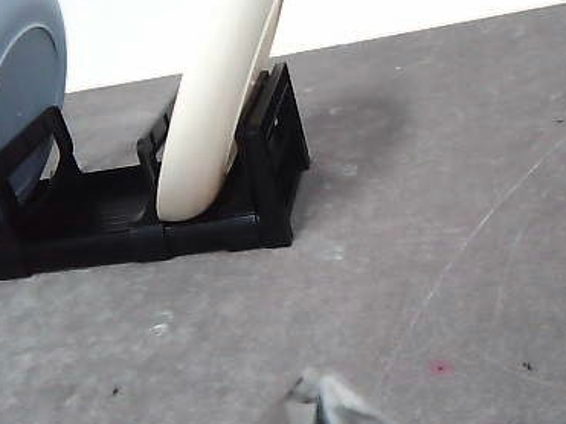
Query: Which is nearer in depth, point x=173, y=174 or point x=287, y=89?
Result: point x=173, y=174
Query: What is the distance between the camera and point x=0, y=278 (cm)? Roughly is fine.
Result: 47 centimeters
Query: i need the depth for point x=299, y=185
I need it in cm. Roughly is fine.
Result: 49 centimeters
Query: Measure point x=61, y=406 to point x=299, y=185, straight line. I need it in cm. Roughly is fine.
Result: 23 centimeters
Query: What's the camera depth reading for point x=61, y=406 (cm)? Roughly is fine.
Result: 34 centimeters
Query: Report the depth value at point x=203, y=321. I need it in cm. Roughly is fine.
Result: 38 centimeters
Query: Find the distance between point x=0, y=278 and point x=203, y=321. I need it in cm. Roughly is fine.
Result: 17 centimeters
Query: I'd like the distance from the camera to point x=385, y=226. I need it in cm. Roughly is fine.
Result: 42 centimeters
